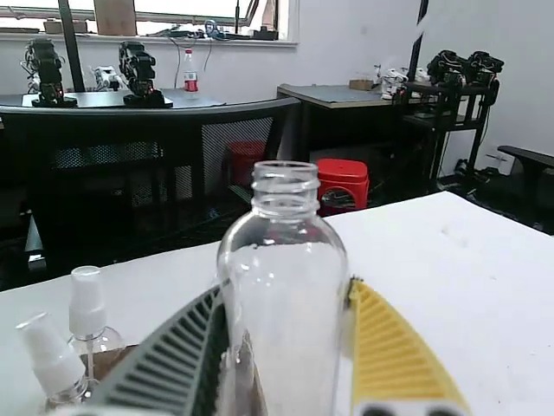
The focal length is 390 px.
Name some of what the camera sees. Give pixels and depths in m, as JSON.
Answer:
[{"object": "bottle", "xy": [281, 287], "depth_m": 0.111}]

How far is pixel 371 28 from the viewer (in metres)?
2.435

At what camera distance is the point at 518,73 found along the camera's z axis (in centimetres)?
227.1

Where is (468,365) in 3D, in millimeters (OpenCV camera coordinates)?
(188, 151, 372)

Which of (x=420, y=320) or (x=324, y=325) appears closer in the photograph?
(x=324, y=325)

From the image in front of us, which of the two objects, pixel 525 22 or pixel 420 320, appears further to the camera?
pixel 525 22

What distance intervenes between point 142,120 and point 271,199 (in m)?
0.556

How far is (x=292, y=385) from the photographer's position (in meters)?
0.115

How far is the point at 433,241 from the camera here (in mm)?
578

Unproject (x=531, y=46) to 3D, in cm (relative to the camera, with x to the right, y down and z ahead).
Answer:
(146.6, -89.0, 219.3)

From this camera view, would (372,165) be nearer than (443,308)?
No

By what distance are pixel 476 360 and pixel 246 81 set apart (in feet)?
6.675

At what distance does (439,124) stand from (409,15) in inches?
41.74

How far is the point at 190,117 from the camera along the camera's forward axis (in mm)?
636

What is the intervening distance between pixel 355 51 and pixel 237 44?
790 millimetres

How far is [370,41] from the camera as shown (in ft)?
8.079

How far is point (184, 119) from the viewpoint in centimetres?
63.5

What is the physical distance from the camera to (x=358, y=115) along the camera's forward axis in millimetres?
2202
